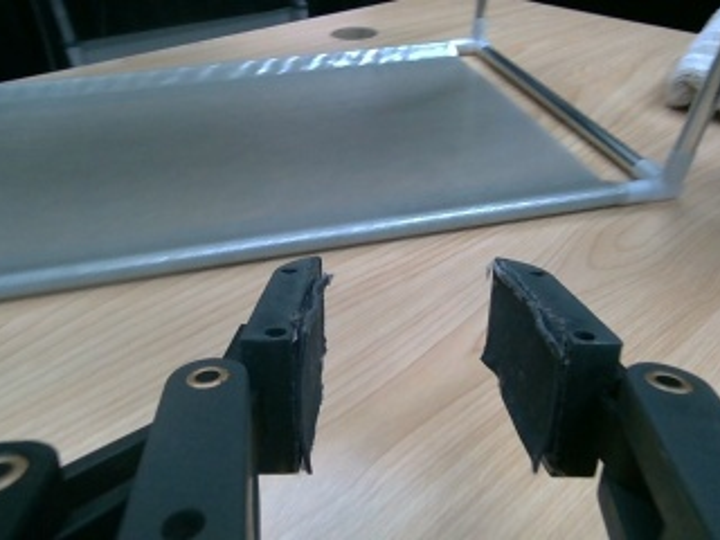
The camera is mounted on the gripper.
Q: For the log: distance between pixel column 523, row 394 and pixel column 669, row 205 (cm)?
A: About 22 cm.
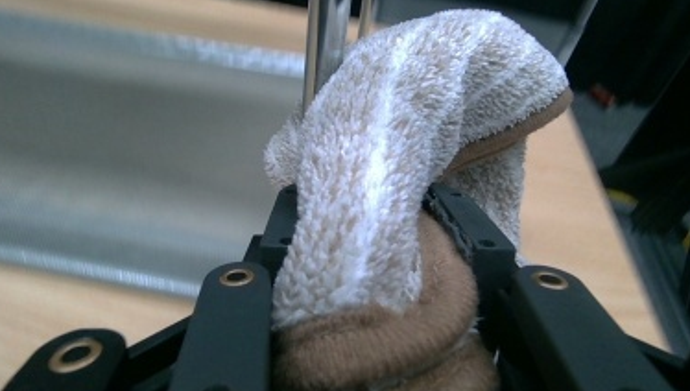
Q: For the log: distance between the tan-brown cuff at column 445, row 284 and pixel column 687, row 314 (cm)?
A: About 127 cm.
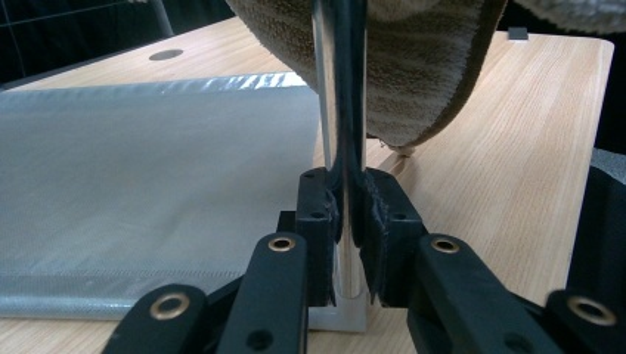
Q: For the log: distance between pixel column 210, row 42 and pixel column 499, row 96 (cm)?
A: About 43 cm.
